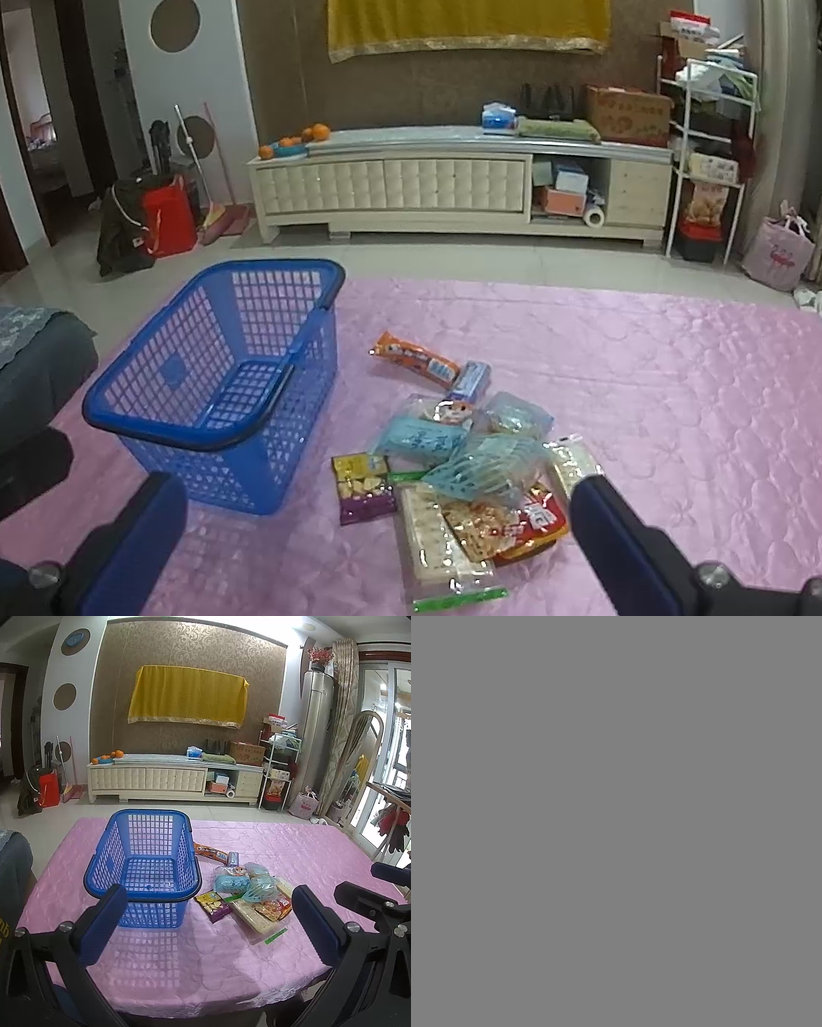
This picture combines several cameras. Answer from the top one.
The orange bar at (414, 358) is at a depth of 19in.
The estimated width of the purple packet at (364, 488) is 2in.
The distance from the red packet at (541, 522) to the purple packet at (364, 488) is 6in.
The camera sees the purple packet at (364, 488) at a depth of 14in.
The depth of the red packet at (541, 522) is 12in.
